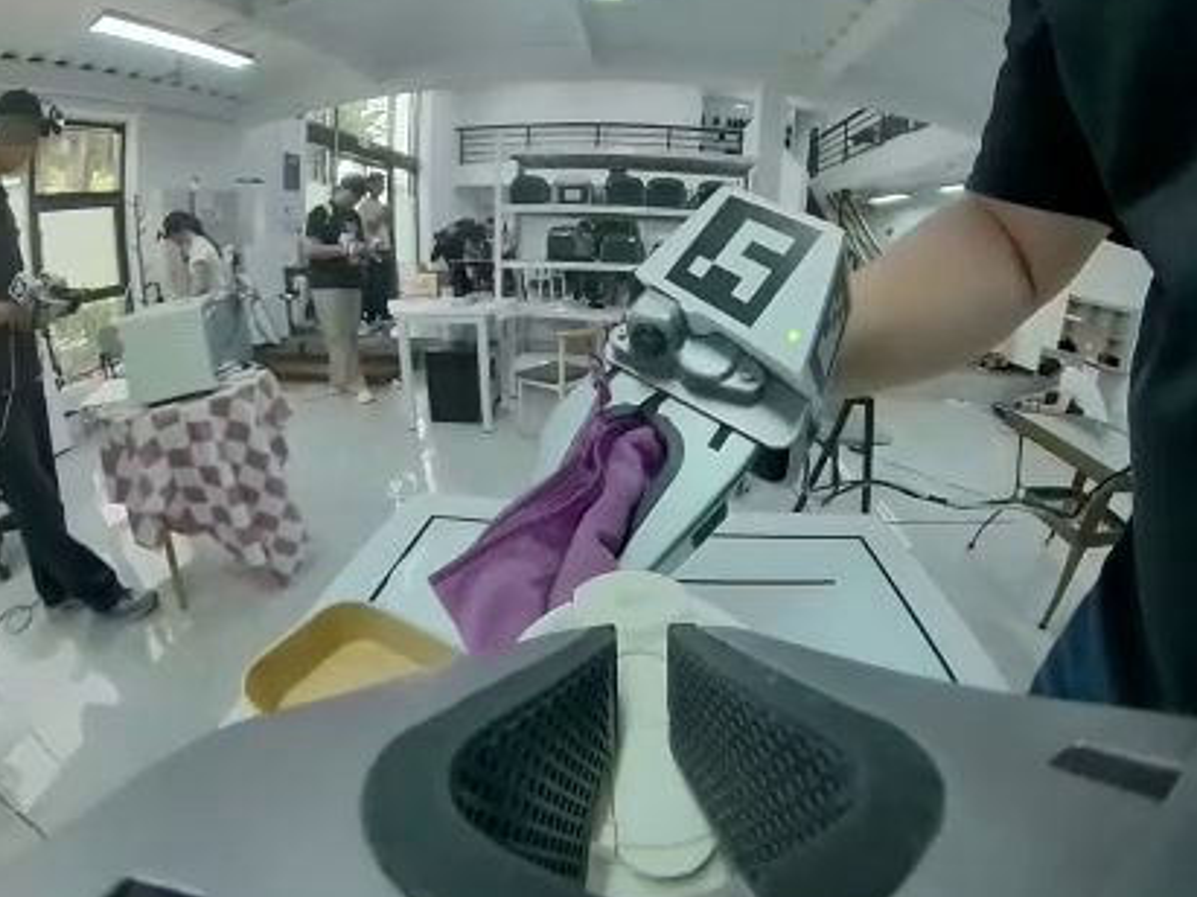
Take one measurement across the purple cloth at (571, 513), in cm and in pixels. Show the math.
Real size ~ 12.0 cm
Endpoints: (465, 643), (649, 420)
Size in the image = sqrt((649 - 465)**2 + (643 - 420)**2) = 289 px
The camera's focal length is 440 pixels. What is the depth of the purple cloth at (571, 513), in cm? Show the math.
Depth = focal length * real size / size in the image = 440 * 12.0 / 289 = 18.3 cm
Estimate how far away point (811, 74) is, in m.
3.165
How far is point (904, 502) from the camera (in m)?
2.259
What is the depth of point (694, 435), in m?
0.197
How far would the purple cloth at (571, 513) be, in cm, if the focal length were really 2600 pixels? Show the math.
Depth = focal length * real size / size in the image = 2600 * 12.0 / 289 = 108.0 cm
